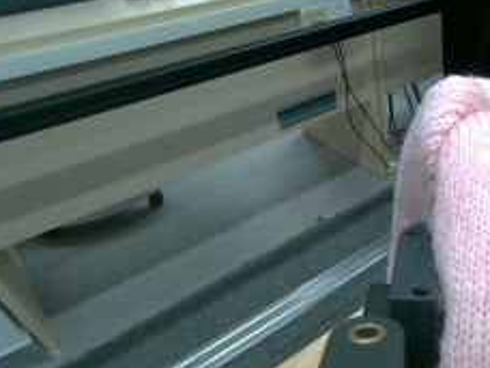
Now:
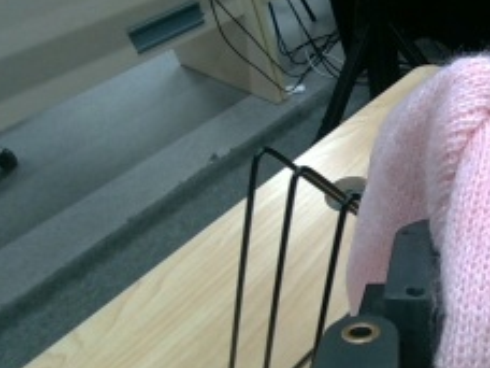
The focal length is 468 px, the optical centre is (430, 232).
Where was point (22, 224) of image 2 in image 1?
[159, 255]
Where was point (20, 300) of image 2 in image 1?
[148, 321]
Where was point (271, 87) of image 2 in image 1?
[378, 162]
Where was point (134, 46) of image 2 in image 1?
[279, 122]
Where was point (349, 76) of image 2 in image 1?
hidden
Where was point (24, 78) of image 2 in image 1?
[196, 142]
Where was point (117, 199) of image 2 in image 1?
[236, 244]
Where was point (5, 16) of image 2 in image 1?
[196, 96]
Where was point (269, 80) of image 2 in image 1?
[377, 156]
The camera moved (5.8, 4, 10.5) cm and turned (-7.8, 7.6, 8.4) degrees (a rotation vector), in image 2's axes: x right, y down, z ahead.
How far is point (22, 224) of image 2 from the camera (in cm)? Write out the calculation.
In image 1: (159, 255)
Lens distortion: too large to triangulate
Depth by eye ≈ 125.2 cm
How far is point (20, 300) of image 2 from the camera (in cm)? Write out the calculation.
In image 1: (148, 321)
Lens distortion: too large to triangulate
Depth by eye ≈ 109.4 cm
